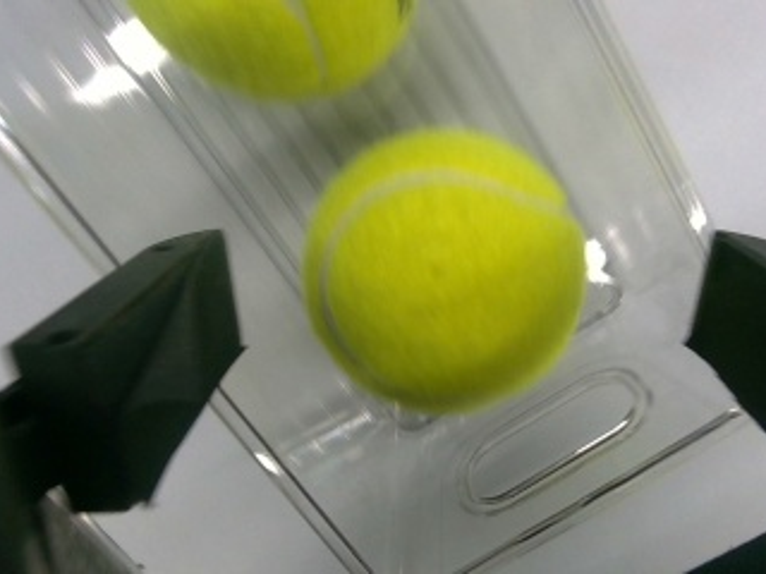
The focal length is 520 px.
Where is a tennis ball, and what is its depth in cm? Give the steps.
Position in the image: (278, 49)
Endpoints: (168, 50), (393, 50)
Size in pixels = 393 - 168 = 225 px
Physical size ≈ 4.6 cm
Distance = focal length × physical size / size in pixels = 520 × 4.6 / 225 = 10.6 cm
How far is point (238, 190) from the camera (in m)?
0.159
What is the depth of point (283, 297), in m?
0.168
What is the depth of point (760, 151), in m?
0.168
